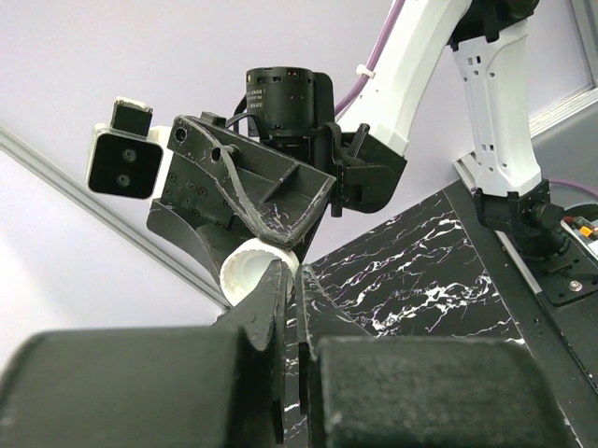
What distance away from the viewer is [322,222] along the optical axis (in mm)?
888

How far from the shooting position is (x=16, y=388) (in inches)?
1.28

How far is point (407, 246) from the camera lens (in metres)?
0.741

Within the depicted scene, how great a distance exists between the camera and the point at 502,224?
484 millimetres

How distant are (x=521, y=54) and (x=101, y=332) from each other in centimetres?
48.4

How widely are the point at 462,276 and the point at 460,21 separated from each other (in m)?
0.390

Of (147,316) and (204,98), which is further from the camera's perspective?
(147,316)

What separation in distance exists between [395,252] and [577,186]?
1.067 feet

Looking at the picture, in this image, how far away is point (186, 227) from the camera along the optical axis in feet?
0.705

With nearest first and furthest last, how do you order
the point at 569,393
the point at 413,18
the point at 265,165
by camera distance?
the point at 265,165 < the point at 413,18 < the point at 569,393

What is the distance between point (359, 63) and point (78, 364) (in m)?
0.739

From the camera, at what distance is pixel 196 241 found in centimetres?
20.5

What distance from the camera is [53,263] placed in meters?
0.749

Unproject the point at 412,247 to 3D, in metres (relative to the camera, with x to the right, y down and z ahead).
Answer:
(0.225, 0.041, 0.731)

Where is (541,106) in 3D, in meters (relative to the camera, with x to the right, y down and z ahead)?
(0.489, -0.245, 0.730)

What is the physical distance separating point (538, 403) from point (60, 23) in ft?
2.801

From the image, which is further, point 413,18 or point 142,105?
point 413,18

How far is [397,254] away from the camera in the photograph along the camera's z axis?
746 millimetres

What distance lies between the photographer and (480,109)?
1.401ft

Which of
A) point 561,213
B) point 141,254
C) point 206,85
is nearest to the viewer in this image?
point 561,213

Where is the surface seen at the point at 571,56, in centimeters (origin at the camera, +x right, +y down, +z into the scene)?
(50.6, -31.9, 67.3)

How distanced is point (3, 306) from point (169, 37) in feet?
1.859
